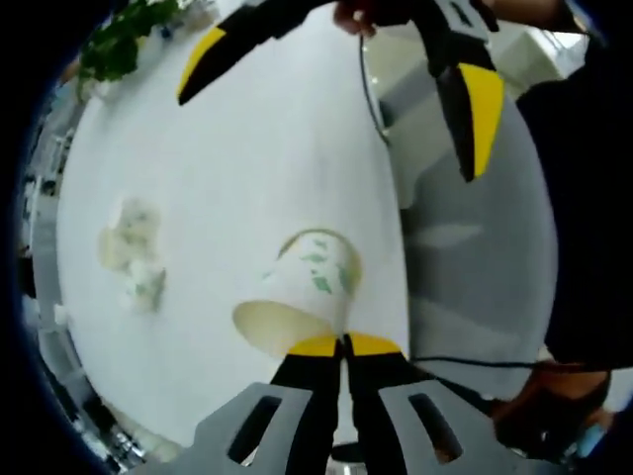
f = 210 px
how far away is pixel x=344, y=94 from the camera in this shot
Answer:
26.7 centimeters
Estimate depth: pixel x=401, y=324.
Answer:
27.1 centimeters
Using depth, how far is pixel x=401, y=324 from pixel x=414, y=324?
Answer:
3.0 centimeters
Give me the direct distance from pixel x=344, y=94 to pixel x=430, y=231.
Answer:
24.2 centimeters
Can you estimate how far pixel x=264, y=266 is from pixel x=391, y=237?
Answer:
16.8 centimeters
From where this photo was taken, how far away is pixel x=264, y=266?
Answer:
25.8 centimeters
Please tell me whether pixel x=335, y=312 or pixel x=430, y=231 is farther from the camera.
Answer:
pixel x=430, y=231
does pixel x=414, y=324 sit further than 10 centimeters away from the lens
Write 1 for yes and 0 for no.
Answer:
1
